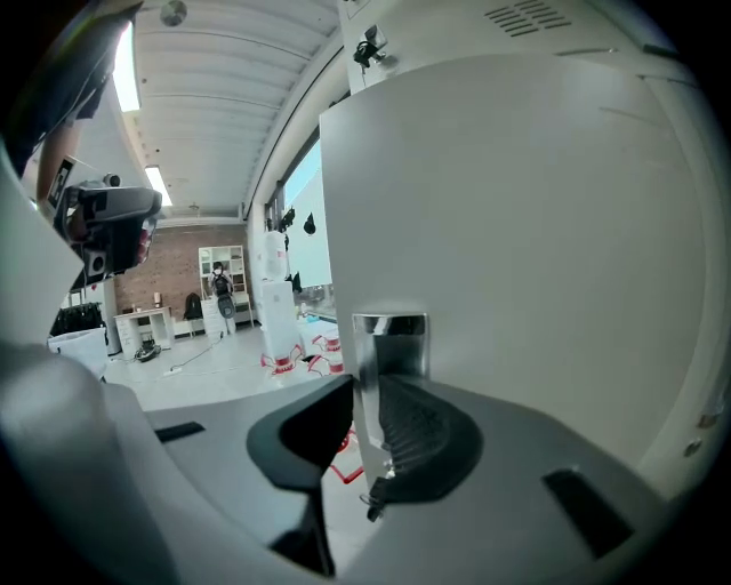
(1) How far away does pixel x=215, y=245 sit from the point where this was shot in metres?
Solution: 3.08 m, roughly.
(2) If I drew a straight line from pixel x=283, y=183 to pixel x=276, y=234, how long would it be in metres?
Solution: The distance is about 1.63 m.
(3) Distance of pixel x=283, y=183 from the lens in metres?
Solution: It's 2.38 m away.
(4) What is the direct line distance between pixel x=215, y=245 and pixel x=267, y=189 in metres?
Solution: I get 1.89 m.
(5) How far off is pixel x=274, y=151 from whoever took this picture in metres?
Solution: Around 1.74 m.
